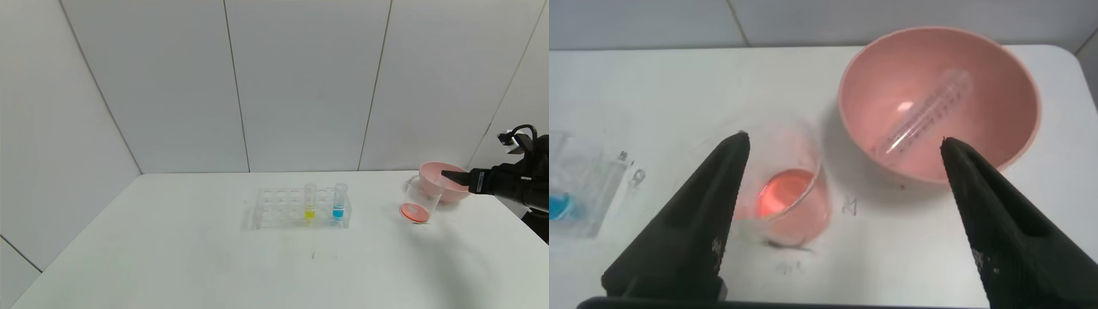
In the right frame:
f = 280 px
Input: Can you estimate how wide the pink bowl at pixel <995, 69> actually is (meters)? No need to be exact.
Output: about 0.15 m
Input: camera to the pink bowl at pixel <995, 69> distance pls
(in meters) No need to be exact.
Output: about 0.24 m
